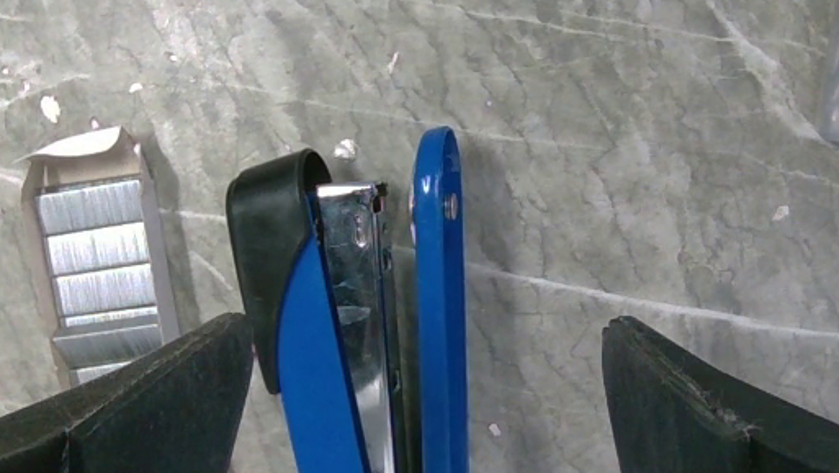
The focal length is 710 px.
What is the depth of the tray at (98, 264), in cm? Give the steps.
Physical size ≈ 4.3 cm
Edges: (32, 269), (164, 239)
Apparent size = sqrt((164 - 32)^2 + (269 - 239)^2) = 135 px
Depth = focal length * physical size / apparent size = 710 * 4.3 / 135 = 22.6 cm
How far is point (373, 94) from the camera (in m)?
0.214
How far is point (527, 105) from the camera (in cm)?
21.1
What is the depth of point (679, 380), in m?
0.102
